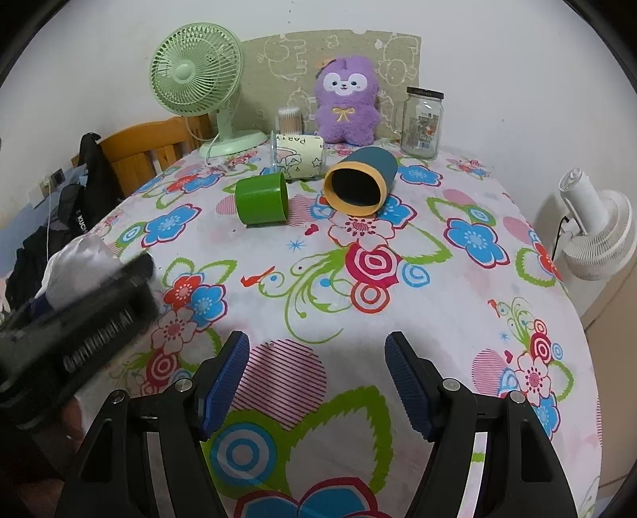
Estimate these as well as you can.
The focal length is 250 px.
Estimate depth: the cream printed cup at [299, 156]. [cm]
28.9
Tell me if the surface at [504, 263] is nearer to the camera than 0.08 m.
no
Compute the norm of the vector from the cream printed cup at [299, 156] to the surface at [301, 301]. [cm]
20.3
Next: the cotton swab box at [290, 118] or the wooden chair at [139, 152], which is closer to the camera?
cotton swab box
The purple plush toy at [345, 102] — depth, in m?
0.401
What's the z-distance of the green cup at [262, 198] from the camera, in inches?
8.7
